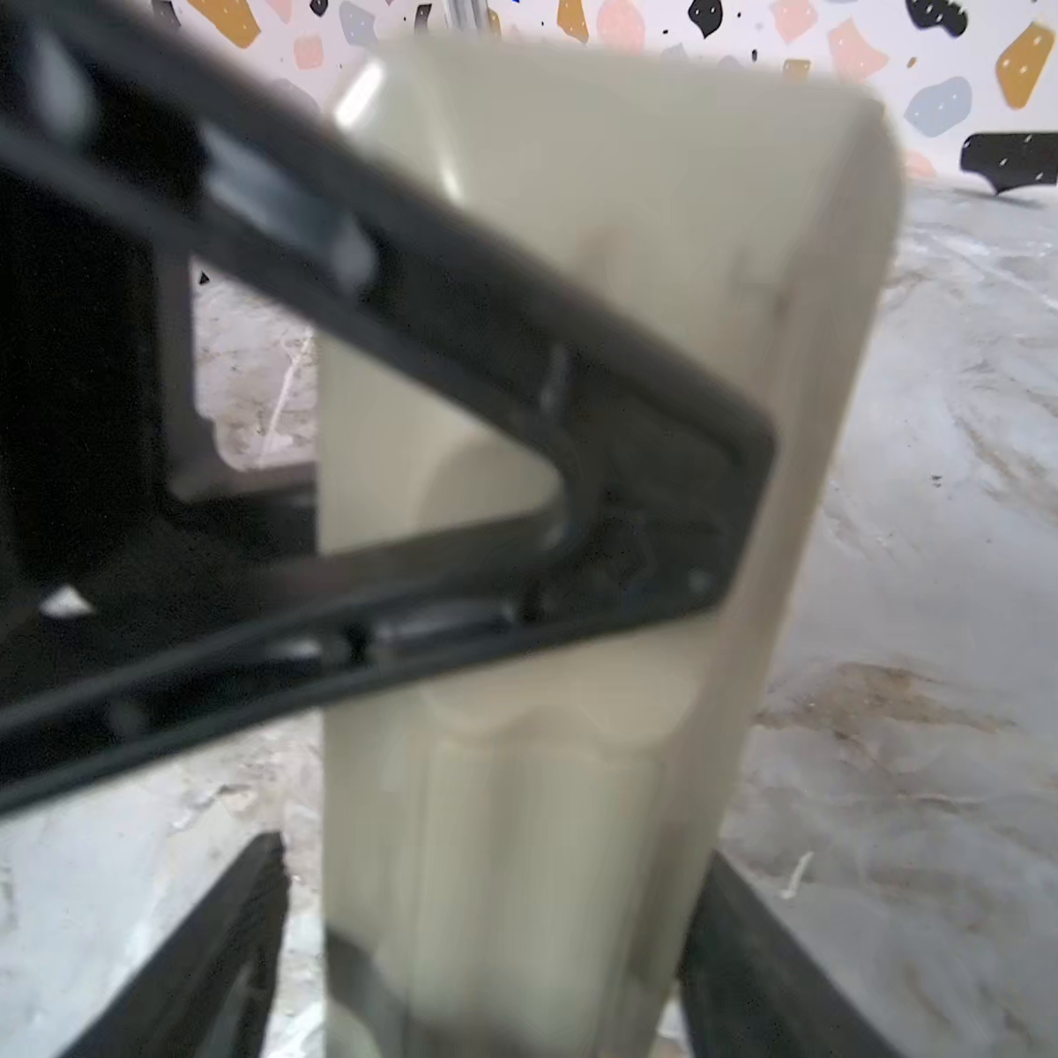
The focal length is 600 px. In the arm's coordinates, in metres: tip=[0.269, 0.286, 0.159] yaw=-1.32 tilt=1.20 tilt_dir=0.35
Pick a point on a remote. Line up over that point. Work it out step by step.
Remote: at (615, 230)
Where the gripper would land: (573, 974)
Gap right in the image ≈ 0.030 m
Gap up in the image ≈ 0.018 m
Image right, in the arm's axes = (cos(yaw), sin(yaw)) = (cos(-1.32), sin(-1.32)) = (0.248, -0.969)
Image up, in the arm's axes = (-sin(yaw), cos(yaw)) = (0.969, 0.248)
Move = gap right × image right + gap up × image up = 0.030 × (0.248, -0.969) + 0.018 × (0.969, 0.248) = (0.025, -0.025) m
New position = tip + move = (0.269, 0.286) + (0.025, -0.025) = (0.294, 0.261) m
Length of the move = √(0.025² + (-0.025)²) = 0.035 m
Lined up already (within 0.02 m)? 0.035 ≥ 0.02, so no
